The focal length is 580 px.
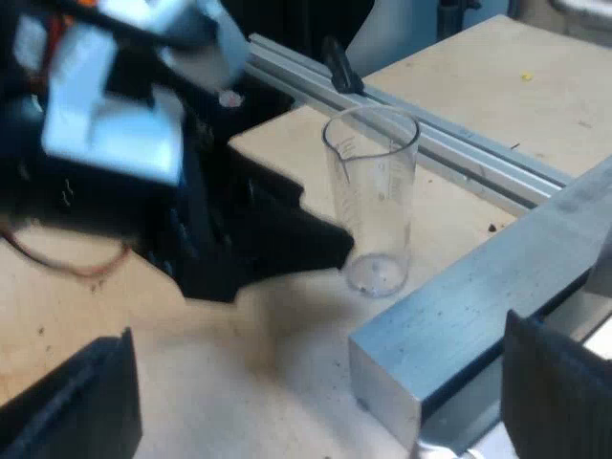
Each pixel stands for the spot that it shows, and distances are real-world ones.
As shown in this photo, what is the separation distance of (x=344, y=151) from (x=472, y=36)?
0.382 metres

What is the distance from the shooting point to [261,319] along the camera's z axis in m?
0.368

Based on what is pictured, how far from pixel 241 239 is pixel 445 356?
112 mm

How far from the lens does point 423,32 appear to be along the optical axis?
3.700 feet

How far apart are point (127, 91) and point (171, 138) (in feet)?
0.077

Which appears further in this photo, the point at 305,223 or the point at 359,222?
the point at 359,222

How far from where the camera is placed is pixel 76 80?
207 millimetres

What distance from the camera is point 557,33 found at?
62.4cm

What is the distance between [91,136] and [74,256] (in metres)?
0.245

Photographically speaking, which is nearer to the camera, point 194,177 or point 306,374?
point 194,177

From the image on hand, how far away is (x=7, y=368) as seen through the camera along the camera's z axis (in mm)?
360

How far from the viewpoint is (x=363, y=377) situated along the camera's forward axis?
0.298m

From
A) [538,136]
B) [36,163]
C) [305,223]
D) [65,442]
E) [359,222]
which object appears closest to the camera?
[65,442]

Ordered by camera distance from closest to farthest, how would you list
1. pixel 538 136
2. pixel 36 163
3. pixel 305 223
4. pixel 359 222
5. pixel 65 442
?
pixel 65 442 < pixel 36 163 < pixel 305 223 < pixel 359 222 < pixel 538 136

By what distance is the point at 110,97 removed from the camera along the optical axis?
0.222 metres

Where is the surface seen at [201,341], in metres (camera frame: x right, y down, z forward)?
(-0.070, 0.063, 0.361)

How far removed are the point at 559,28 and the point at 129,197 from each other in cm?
55.6

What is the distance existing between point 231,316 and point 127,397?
0.917 ft

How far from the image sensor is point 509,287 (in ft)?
0.996

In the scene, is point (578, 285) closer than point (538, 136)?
Yes

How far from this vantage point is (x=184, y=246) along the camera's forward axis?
0.737 feet

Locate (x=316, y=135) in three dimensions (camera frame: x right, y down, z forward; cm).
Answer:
(0.2, -9.4, 52.6)

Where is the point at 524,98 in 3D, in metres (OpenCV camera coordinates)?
(0.190, -0.128, 0.533)
